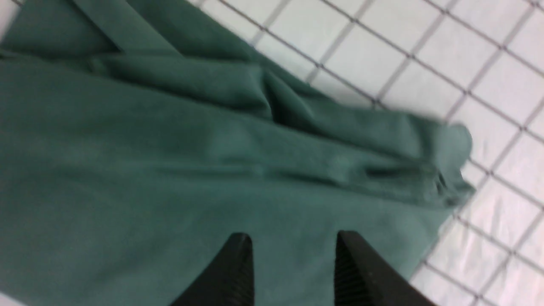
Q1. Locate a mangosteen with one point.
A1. no mangosteen in view

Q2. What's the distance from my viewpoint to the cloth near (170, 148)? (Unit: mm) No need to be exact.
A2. 225 mm

